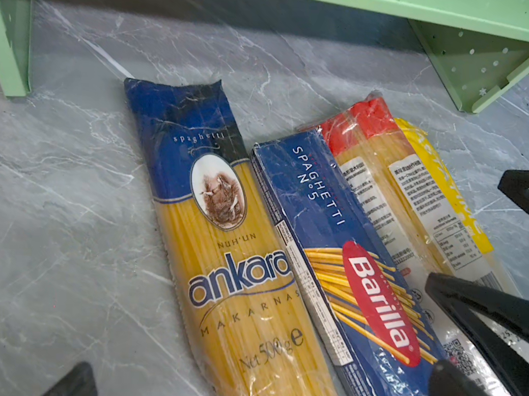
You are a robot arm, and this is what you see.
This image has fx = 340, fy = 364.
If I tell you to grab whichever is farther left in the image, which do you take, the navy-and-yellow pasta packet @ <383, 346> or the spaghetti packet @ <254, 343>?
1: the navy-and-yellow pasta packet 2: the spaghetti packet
2
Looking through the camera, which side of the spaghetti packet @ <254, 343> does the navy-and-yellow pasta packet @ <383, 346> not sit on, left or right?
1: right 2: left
2
